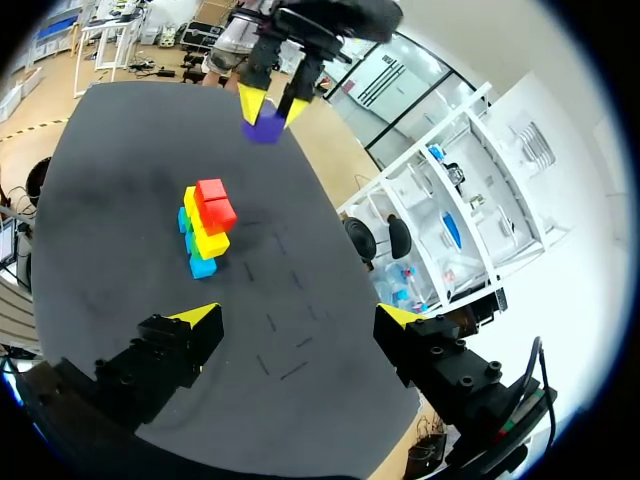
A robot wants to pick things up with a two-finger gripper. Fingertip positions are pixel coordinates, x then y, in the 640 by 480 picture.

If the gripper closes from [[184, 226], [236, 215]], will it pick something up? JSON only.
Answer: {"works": true}

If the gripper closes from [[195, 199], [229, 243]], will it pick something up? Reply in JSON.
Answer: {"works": false, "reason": "finger_hits_object"}

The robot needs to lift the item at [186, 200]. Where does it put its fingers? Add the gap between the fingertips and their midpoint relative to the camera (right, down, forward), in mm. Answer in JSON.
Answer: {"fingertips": [[182, 193], [234, 233]], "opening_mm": 86, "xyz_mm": [-123, -24, 241]}

